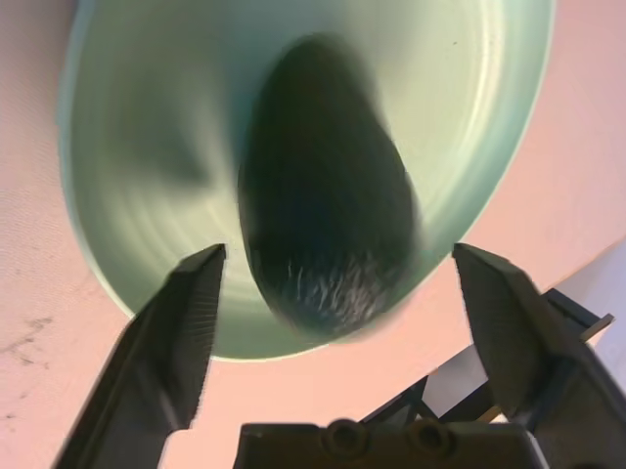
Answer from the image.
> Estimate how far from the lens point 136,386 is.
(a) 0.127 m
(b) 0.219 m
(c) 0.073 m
(c)
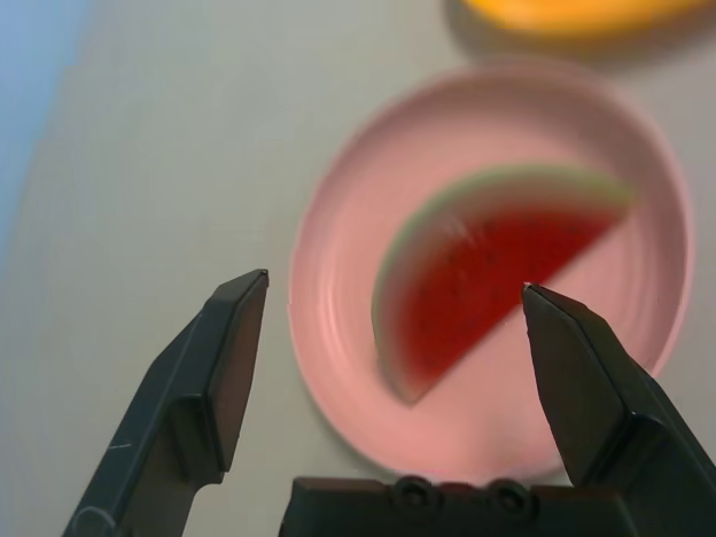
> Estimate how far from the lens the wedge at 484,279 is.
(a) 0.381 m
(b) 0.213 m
(b)
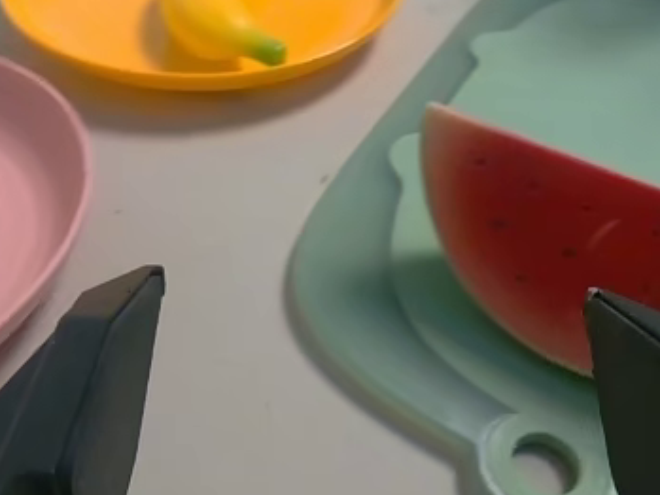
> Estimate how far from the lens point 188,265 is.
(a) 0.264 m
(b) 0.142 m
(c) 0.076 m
(a)
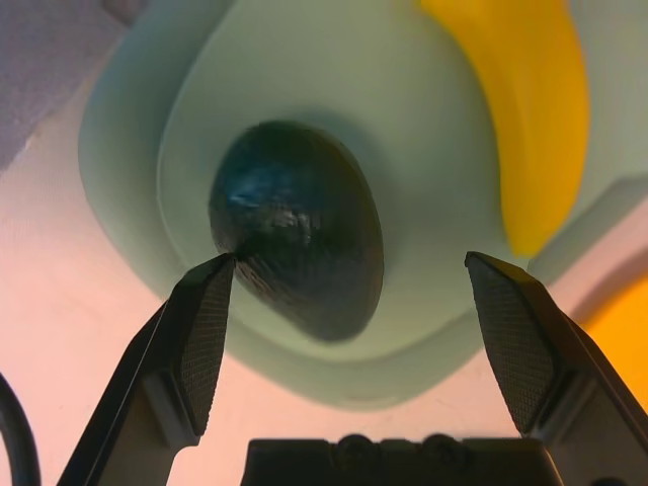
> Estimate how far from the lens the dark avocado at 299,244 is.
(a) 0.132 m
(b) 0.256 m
(a)
